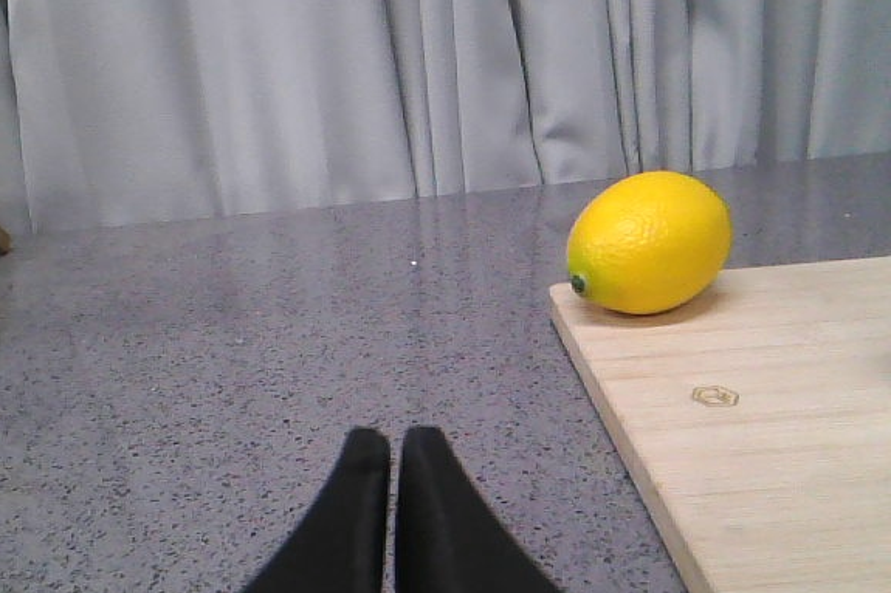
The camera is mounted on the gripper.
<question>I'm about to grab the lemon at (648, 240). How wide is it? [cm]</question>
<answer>Approx. 7.7 cm</answer>
